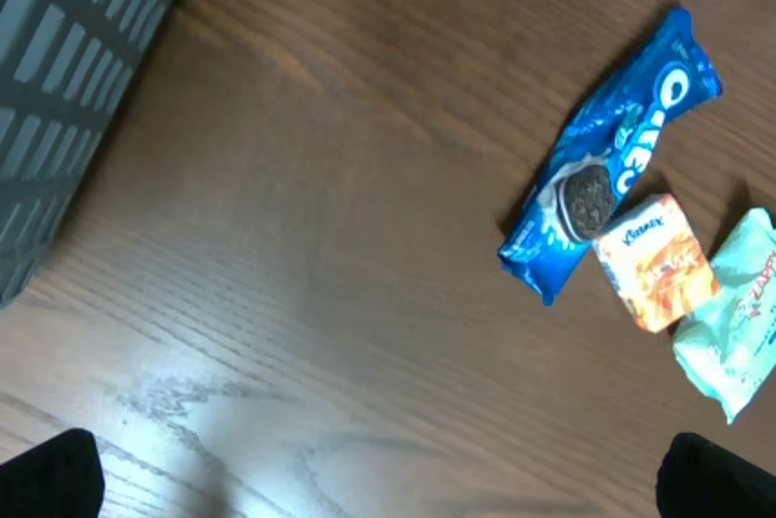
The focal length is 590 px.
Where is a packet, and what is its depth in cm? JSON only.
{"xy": [668, 80], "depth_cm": 34.2}
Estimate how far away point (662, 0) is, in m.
0.37
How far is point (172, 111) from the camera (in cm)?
34.7
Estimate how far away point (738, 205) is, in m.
0.39
